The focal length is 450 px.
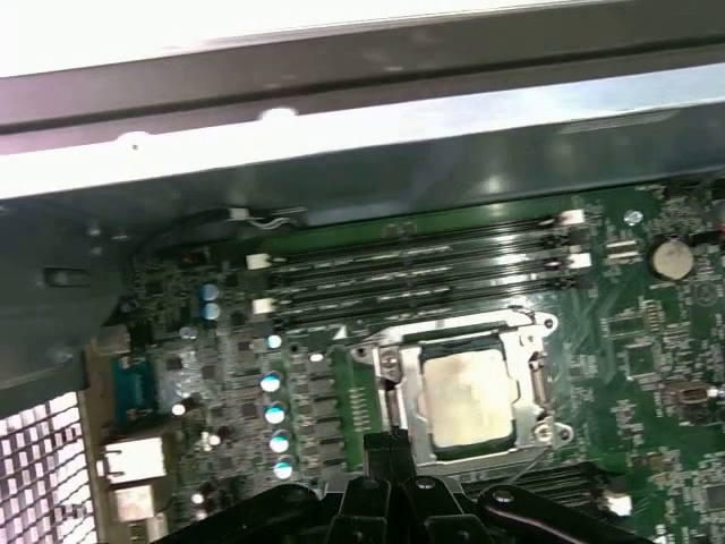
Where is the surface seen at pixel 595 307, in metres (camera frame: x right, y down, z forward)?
(0.118, 0.016, 0.225)

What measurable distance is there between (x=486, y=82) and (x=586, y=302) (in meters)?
0.184

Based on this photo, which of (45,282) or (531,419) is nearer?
(45,282)

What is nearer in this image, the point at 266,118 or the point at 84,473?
the point at 266,118

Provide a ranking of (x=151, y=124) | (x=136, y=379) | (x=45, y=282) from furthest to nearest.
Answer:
(x=136, y=379) → (x=45, y=282) → (x=151, y=124)

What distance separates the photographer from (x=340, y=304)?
0.720 ft

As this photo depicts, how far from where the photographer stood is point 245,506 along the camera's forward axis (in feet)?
0.336

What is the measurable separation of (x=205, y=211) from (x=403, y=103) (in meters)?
0.111

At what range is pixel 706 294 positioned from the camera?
0.228 meters

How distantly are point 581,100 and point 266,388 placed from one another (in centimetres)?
17.8

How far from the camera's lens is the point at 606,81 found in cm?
7.4

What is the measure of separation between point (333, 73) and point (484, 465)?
20.4 centimetres

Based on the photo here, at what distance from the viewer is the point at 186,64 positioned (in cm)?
7.0

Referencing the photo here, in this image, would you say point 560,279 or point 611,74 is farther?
point 560,279

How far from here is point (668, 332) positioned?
226 millimetres

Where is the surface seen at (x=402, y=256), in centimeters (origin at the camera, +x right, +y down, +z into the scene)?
(2.1, -1.0, 22.1)

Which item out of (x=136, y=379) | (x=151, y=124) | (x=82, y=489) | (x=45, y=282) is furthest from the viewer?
(x=136, y=379)

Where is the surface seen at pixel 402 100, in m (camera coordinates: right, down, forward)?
(0.007, -0.028, 0.072)

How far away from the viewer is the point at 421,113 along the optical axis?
0.072 meters

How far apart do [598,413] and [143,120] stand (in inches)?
9.30

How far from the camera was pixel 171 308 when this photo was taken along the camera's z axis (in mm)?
217

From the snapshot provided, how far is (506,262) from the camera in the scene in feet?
0.728

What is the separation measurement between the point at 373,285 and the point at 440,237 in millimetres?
40
